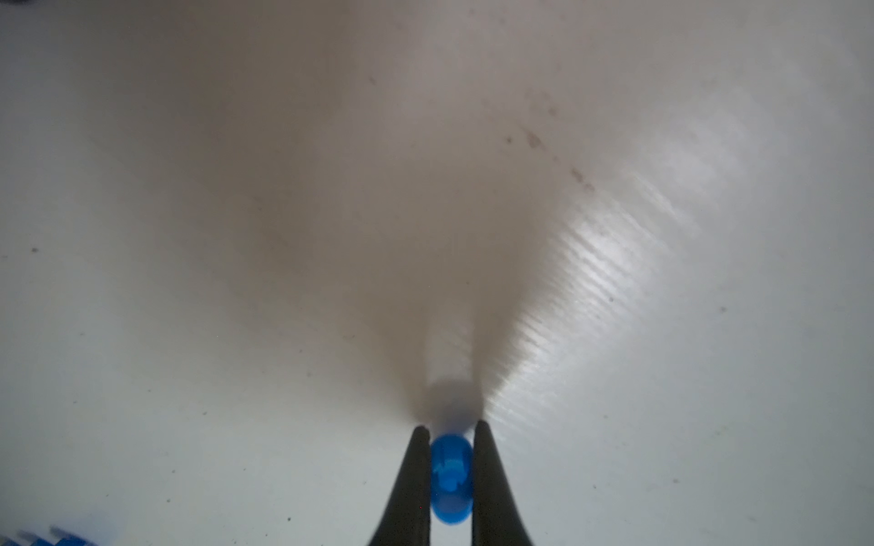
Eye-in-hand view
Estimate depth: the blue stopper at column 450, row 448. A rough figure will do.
about 4 inches
